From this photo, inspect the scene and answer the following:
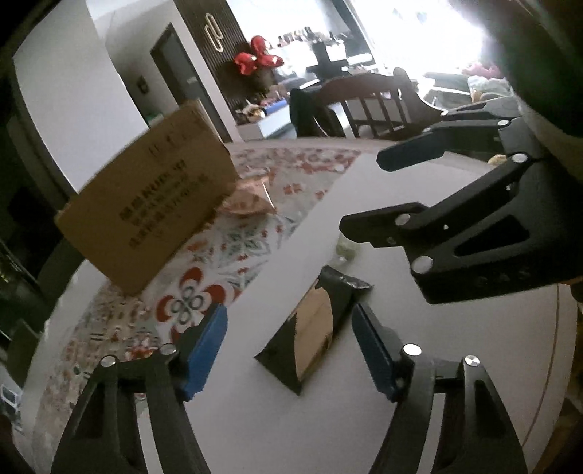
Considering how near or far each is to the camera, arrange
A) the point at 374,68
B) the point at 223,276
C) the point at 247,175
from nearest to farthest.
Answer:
1. the point at 223,276
2. the point at 247,175
3. the point at 374,68

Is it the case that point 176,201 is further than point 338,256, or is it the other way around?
point 176,201

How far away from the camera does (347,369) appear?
122 mm

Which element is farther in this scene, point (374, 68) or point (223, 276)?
point (374, 68)

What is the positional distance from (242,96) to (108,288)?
259.0cm

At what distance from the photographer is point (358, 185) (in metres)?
0.23

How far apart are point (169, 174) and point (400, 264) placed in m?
0.26

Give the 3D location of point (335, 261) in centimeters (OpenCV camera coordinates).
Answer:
(3.8, 1.1, 17.7)

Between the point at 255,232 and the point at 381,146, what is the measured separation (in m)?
0.21

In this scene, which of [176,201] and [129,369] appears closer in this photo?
[129,369]

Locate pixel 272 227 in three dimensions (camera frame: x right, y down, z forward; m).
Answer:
(-0.017, -0.021, 0.236)

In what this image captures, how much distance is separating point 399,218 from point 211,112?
3.00 metres

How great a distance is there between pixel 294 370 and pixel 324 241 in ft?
0.37

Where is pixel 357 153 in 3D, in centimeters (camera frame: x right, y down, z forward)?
(9.6, -13.1, 28.2)

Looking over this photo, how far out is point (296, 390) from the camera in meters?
0.12

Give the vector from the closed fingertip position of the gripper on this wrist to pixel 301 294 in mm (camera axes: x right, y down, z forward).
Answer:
(10, 1, 40)

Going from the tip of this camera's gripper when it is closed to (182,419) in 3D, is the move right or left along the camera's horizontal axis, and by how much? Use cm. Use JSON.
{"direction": "left", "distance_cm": 3.0}

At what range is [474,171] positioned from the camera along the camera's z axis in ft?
0.61

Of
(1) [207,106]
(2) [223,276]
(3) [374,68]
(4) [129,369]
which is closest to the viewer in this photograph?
(4) [129,369]

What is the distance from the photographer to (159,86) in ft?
7.90

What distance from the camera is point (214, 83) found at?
1.86 m

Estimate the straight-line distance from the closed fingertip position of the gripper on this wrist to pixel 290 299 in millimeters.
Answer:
41

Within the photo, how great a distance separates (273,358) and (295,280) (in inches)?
2.67

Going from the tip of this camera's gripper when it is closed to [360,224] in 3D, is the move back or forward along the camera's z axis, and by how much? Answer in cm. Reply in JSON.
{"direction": "back", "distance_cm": 1.9}

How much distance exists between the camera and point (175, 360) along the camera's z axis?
0.223 feet

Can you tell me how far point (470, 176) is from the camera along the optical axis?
185mm

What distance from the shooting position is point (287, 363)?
12.8cm
